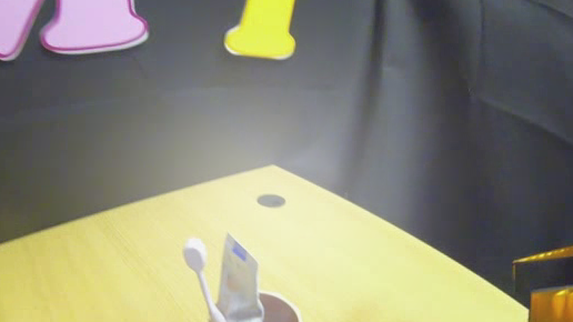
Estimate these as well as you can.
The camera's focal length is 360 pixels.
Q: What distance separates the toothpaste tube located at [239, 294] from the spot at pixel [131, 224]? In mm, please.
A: 343mm.
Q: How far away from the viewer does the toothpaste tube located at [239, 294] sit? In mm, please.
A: 258mm.
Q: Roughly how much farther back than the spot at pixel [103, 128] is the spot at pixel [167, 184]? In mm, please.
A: 140mm.
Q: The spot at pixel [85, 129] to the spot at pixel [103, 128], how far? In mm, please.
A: 25mm.
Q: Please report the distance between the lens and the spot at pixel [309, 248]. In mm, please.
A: 530mm.
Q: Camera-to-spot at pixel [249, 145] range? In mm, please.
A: 700mm.
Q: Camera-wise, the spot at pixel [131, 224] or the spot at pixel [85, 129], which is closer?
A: The spot at pixel [85, 129].
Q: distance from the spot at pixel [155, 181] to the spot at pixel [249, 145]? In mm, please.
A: 207mm.
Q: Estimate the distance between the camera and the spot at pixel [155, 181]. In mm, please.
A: 583mm.
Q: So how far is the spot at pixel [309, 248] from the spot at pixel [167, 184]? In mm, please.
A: 279mm.
